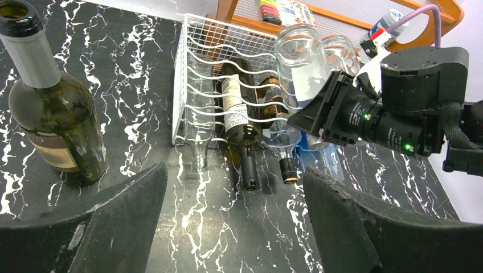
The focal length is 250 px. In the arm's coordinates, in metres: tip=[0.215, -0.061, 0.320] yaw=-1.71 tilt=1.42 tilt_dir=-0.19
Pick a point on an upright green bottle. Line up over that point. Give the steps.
Upright green bottle: at (54, 114)
Where the gripper would land: (167, 239)
Error right in the picture ≈ -0.146 m
Error up in the picture ≈ 0.081 m
Picture right, in the arm's axes = (cos(yaw), sin(yaw)) = (cos(-1.71), sin(-1.71)) = (-0.139, -0.990)
Picture up, in the arm's axes = (-sin(yaw), cos(yaw)) = (0.990, -0.139)
Move = error right * picture right + error up * picture up = -0.146 * (-0.139, -0.990) + 0.081 * (0.990, -0.139) = (0.100, 0.133) m
Target = tip + move = (0.215, -0.061) + (0.100, 0.133) = (0.315, 0.072) m
Distance to move = sqrt(0.100^2 + 0.133^2) = 0.166 m
Already lined up (within 0.02 m)? 0.166 >= 0.02, so no
